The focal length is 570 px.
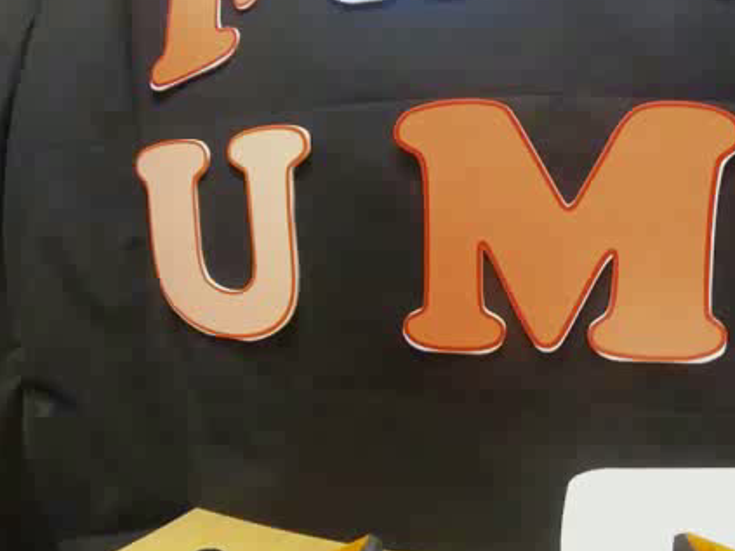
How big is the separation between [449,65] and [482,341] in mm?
336

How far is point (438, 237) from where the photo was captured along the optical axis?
573mm

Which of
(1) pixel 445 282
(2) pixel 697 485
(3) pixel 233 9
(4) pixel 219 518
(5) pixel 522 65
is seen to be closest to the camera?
(2) pixel 697 485

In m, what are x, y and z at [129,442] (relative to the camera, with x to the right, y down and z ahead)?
(-0.428, 0.303, 0.857)

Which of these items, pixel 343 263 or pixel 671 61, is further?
pixel 343 263

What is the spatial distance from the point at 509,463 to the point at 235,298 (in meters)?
0.416

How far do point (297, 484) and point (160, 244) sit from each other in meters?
0.438

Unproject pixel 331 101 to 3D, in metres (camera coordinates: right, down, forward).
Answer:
(-0.050, -0.220, 0.604)

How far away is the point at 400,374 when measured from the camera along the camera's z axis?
64.2 centimetres

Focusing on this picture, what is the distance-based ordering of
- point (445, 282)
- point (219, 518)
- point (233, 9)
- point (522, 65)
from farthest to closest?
1. point (219, 518)
2. point (233, 9)
3. point (445, 282)
4. point (522, 65)

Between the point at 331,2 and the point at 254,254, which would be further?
the point at 254,254

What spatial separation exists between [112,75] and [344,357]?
0.619 metres

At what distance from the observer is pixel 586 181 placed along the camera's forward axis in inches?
19.56

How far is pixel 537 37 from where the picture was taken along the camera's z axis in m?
0.501

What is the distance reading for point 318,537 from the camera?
80.5cm

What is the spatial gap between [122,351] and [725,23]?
3.142ft

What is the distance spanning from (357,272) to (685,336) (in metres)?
0.362

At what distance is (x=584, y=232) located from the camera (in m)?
0.508

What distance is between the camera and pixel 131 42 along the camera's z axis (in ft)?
2.435

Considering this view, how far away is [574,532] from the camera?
0.337 meters

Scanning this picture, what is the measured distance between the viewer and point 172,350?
0.814 metres

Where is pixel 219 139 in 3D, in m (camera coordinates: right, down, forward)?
(-0.197, -0.193, 0.679)

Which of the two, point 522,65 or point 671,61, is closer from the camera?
point 671,61
